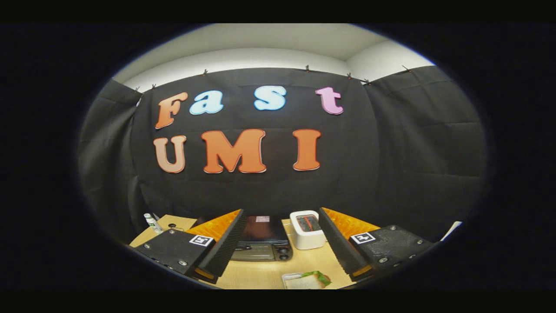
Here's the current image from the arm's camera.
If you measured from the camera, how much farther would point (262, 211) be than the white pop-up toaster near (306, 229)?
29.6 centimetres
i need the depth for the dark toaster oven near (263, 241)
40.2 centimetres
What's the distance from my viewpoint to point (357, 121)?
90.1 centimetres
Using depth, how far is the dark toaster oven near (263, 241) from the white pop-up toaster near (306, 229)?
21.3 centimetres
